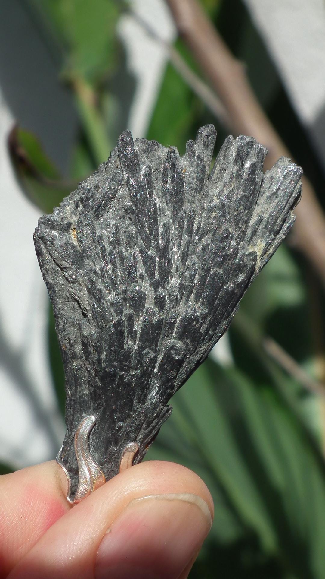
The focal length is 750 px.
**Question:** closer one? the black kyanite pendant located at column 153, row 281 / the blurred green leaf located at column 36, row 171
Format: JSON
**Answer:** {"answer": "black kyanite pendant"}

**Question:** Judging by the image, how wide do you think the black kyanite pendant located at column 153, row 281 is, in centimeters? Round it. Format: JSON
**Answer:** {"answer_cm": 4}

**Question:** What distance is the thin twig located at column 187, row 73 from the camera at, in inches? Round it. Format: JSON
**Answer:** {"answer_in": 7}

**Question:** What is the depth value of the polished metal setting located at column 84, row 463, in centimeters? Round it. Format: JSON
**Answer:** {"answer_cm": 13}

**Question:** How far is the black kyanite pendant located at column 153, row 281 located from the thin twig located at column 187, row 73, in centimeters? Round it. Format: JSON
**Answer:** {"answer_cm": 8}

